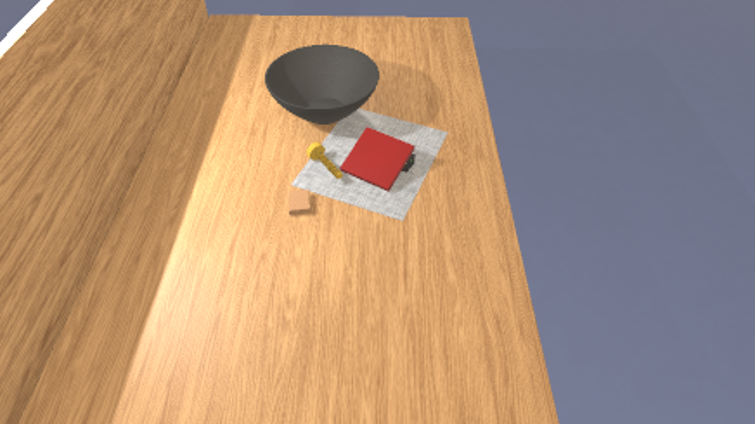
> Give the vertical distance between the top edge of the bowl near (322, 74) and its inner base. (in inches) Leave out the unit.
4
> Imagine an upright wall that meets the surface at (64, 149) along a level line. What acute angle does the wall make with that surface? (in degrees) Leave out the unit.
0
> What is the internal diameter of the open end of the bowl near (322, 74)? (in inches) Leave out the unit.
10
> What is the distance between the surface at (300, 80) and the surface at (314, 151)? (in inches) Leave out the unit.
9
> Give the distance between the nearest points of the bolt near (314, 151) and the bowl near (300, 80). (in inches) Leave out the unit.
2
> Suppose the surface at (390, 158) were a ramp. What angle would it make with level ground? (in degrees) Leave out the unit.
19
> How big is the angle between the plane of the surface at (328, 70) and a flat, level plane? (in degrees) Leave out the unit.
51
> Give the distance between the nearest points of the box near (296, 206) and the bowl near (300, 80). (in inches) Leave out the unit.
6
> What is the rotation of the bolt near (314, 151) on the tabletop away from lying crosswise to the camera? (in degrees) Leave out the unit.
54
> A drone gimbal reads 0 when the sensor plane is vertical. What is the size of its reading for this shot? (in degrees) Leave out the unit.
48
